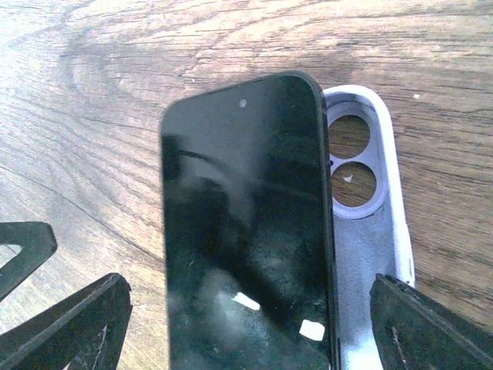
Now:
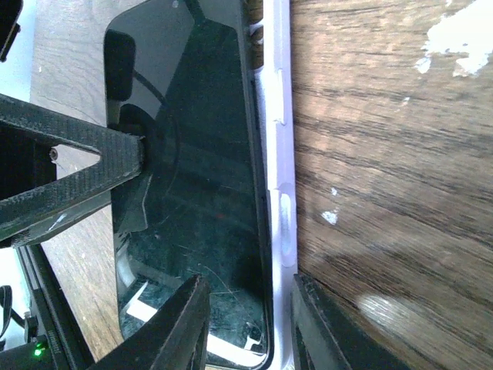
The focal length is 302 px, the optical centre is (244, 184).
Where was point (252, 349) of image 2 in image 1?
out of view
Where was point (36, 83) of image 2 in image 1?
out of view
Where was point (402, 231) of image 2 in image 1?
out of view
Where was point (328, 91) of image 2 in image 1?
[442, 249]
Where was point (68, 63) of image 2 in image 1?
[29, 128]
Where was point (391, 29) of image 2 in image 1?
out of view
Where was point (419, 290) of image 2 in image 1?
out of view
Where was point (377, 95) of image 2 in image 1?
out of view
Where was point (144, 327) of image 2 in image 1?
on the gripper
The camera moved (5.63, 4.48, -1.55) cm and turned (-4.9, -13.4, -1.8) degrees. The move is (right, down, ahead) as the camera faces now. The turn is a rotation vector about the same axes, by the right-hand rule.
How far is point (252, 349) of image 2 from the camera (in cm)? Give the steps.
Match in image 1: out of view, so can't triangulate
Depth ≈ 10.2 cm
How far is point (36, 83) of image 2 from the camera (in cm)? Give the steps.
Match in image 1: out of view, so can't triangulate
Depth ≈ 38.7 cm
